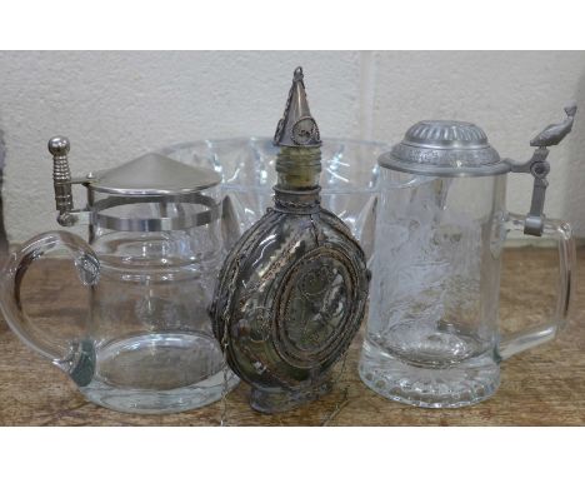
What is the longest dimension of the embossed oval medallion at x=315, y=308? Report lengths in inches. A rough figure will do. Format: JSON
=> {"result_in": 3}
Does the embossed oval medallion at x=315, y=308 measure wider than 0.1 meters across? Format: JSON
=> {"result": false}
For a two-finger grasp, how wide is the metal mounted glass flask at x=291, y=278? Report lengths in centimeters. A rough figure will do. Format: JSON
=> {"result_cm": 8}
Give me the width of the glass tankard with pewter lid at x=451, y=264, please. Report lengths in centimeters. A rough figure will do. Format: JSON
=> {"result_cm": 12}
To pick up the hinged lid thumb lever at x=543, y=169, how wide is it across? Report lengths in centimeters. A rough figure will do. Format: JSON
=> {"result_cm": 2}
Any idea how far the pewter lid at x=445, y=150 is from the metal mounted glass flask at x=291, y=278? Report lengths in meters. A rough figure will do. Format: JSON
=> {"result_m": 0.12}
